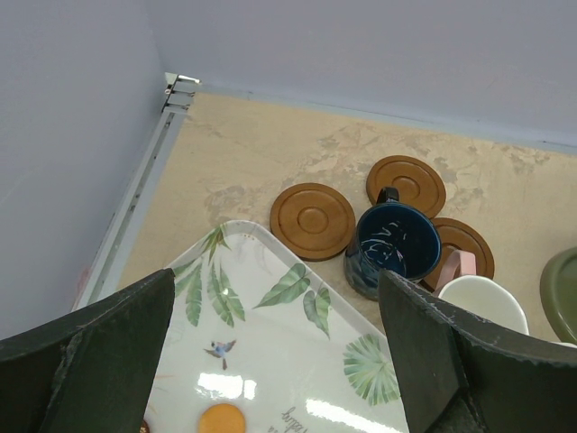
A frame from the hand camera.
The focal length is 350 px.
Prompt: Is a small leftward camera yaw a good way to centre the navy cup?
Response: no

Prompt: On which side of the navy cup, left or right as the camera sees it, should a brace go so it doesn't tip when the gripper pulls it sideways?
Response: left

